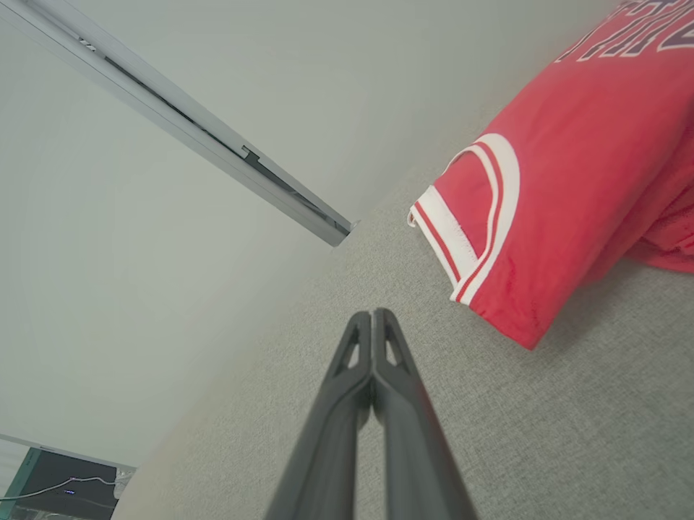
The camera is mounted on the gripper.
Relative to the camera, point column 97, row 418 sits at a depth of 0.968 m.
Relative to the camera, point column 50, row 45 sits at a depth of 0.579 m.
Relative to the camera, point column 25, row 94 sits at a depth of 0.606 m.
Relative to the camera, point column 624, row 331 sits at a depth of 0.157 m.
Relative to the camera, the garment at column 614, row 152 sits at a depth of 0.151 m.
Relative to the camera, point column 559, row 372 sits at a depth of 0.168 m.
